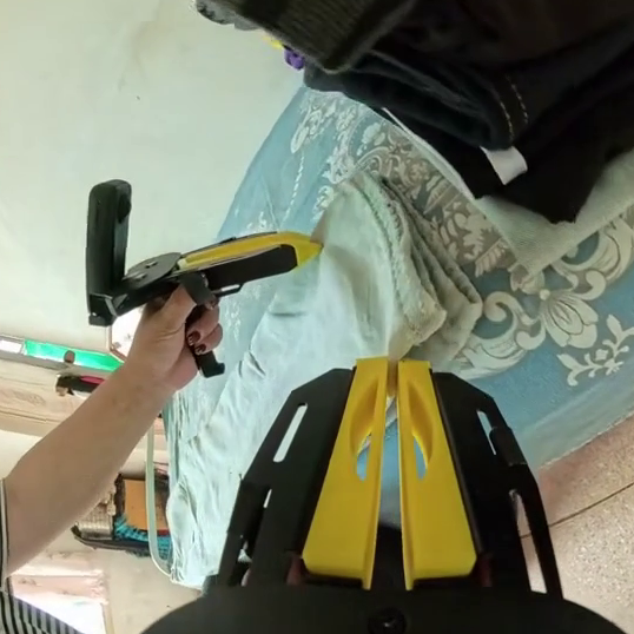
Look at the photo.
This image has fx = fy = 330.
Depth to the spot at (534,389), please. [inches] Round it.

7 inches.

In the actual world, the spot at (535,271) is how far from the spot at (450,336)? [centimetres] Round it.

7 centimetres.

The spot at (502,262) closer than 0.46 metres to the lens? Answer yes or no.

Yes.

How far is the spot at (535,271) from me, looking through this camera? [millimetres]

147 millimetres.

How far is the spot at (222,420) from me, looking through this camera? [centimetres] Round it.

59 centimetres.

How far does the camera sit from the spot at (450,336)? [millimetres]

197 millimetres.

